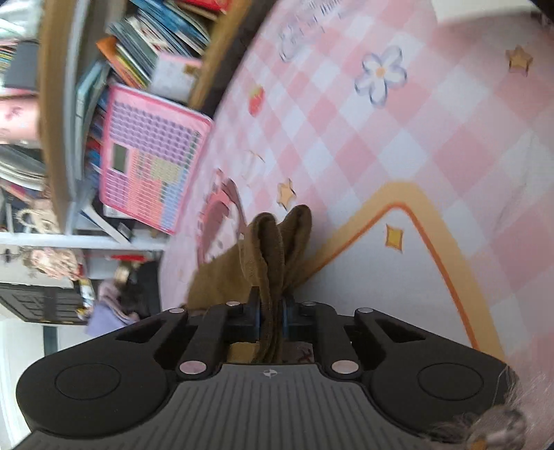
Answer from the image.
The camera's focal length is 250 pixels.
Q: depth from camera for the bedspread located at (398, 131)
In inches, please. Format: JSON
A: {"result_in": 5.0}
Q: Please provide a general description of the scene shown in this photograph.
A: A black gripper is positioned over a pink and white checked surface decorated with flowers and stars, with a piece of olive-brown fabric at its jaws. In the blurred background, there are shelves holding books and assorted items, along with a pink-framed panel bearing a grid pattern.
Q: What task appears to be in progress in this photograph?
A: The gripper appears to be grasping or handling a piece of fabric on a patterned surface.
